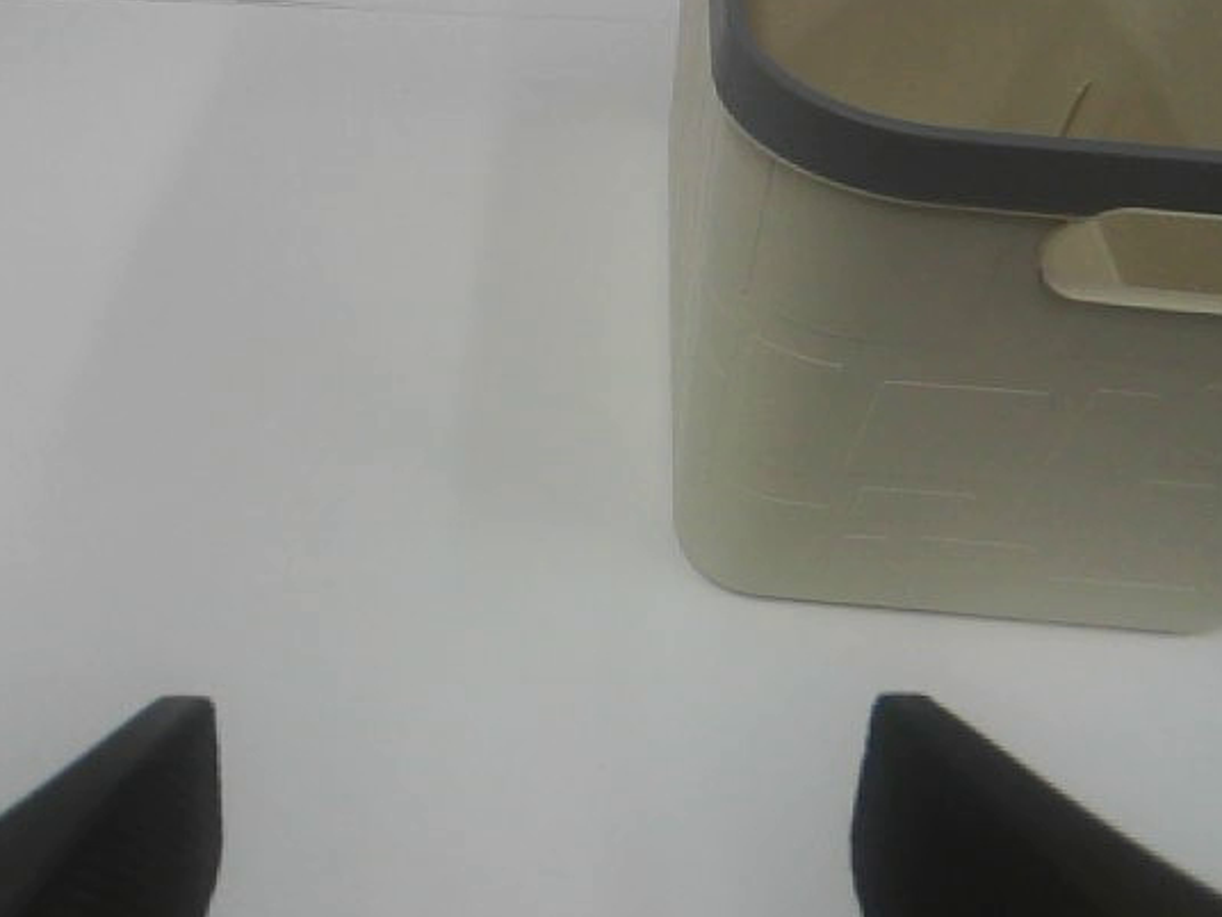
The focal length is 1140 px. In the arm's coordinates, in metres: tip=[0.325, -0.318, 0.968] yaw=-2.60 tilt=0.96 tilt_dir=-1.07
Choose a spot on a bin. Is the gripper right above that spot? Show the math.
Bin: at (903, 429)
Spot straight below the gripper: below the picture
Error right in the picture ≈ 0.120 m
Error up in the picture ≈ 0.157 m
Picture right, in the arm's axes = (cos(yaw), sin(yaw)) = (cos(-2.60), sin(-2.60)) = (-0.857, -0.516)
Picture up, in the arm's axes = (-sin(yaw), cos(yaw)) = (0.516, -0.857)
Move = error right · picture right + error up · picture up = 0.120 · (-0.857, -0.516) + 0.157 · (0.516, -0.857) = (-0.022, -0.196) m
New position = tip + move = (0.325, -0.318) + (-0.022, -0.196) = (0.303, -0.514) m
Distance to move = √((-0.022)² + (-0.196)²) = 0.197 m
Lined up (within 0.02 m)? 0.197 ≥ 0.02, so no
